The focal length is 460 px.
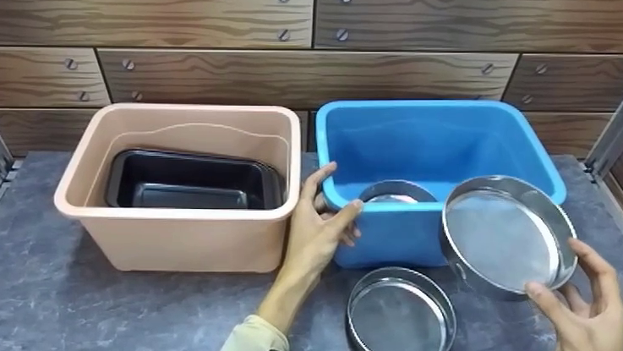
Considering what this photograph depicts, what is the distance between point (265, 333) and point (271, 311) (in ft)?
0.094

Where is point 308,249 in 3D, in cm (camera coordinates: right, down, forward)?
(-0.4, 8.7, 54.4)

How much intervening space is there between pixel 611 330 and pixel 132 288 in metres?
0.614

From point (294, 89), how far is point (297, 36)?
0.355ft

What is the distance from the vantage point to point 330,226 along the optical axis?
0.558 meters

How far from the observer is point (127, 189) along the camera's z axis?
2.364 ft

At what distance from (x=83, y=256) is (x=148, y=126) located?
23.2 centimetres

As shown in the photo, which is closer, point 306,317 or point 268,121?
point 306,317

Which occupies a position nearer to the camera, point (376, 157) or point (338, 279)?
point (338, 279)

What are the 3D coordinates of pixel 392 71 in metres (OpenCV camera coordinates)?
(0.140, -0.179, 0.790)

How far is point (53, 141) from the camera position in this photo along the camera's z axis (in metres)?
0.874

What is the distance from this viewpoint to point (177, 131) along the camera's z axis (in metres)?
0.753

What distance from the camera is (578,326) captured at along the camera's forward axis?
1.489 ft

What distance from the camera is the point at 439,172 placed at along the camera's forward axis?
0.858 metres

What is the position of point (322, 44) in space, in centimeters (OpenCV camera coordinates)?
(1.8, -21.4, 74.4)

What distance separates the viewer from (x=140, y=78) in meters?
0.779

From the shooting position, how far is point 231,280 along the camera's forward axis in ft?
2.360

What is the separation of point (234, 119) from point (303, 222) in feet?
0.899

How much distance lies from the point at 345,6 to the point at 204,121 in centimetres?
29.1

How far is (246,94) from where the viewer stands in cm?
81.4
